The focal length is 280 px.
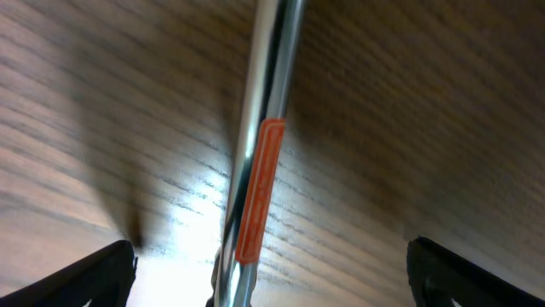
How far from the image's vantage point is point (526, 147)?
0.294 ft

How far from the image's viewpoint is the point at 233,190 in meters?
0.090

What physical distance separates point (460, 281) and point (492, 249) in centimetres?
5.8

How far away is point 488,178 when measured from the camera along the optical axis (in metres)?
0.094

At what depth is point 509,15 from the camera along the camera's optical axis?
0.072m

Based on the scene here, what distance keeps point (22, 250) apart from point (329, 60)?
0.130m

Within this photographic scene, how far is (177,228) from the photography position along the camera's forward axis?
0.329 feet

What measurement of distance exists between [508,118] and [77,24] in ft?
0.414

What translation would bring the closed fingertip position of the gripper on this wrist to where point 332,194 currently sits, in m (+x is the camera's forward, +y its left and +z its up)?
(0.001, -0.021, 0.020)

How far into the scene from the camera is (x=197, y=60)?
75 millimetres

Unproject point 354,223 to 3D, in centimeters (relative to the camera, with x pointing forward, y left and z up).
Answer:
(10.2, -2.9, -2.5)

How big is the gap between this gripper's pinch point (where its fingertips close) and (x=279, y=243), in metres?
0.010

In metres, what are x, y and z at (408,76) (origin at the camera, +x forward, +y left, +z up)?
(0.078, -0.038, 0.022)

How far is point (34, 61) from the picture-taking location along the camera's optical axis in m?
0.074

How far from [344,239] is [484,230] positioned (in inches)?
2.14

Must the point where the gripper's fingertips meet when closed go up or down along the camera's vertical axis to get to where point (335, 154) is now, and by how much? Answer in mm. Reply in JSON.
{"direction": "up", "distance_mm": 33}

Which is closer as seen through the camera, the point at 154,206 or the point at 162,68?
the point at 162,68

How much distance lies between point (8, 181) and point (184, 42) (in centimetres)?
7.6

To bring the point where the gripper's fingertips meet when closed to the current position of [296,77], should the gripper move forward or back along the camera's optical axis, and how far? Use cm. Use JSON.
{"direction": "back", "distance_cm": 1.8}

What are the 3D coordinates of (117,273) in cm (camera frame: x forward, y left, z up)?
(8.6, 5.0, -3.7)

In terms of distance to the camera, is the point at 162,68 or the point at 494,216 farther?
the point at 494,216

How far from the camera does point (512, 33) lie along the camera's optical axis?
0.074 metres

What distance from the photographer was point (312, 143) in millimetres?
87

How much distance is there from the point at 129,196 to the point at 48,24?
0.054 meters

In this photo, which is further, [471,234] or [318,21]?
[471,234]
